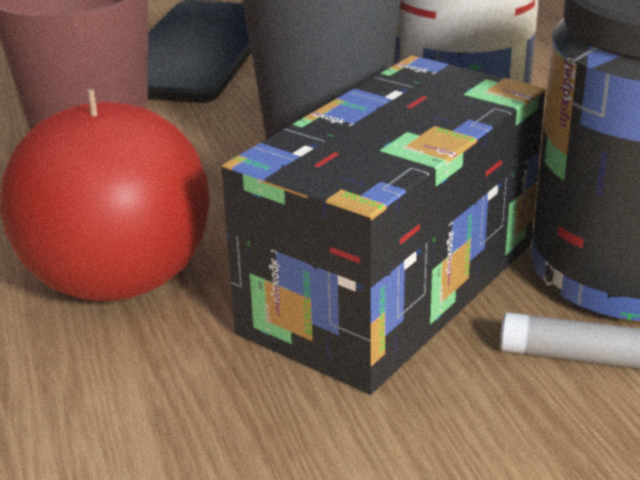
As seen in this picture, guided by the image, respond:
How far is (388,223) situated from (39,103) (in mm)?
213

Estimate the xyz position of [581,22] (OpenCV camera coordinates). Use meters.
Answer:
(0.092, -0.077, 0.372)

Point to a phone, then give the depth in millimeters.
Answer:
(196,51), 651 millimeters

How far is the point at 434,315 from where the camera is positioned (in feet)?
1.323

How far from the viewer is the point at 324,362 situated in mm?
387

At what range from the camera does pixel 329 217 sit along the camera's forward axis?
13.87 inches

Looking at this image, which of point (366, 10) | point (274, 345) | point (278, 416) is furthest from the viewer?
point (366, 10)

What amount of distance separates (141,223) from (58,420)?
78mm

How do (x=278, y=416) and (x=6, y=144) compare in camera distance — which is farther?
(x=6, y=144)

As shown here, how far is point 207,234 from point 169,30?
248 mm

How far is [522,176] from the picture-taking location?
0.432m

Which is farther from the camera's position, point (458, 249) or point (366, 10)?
point (366, 10)

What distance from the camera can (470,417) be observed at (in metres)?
0.369

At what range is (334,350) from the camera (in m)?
0.381

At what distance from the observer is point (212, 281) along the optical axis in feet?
1.465

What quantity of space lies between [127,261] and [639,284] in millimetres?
193

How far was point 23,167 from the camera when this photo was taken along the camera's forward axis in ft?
1.310

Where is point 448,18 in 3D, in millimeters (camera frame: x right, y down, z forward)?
(62, -106, 505)
